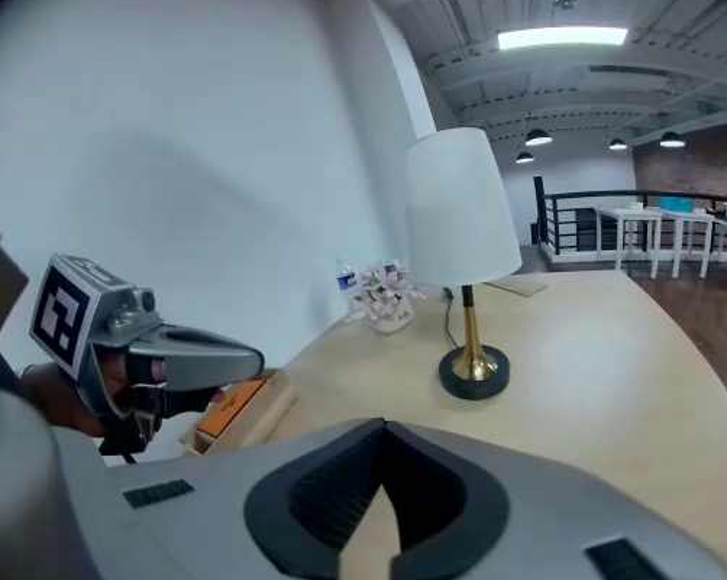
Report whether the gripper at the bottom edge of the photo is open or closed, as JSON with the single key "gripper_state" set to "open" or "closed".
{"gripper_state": "open"}
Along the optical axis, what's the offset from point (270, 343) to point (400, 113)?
The gap is 14.6 inches.
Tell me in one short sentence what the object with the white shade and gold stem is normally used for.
It is normally used to light up a room or a tabletop.
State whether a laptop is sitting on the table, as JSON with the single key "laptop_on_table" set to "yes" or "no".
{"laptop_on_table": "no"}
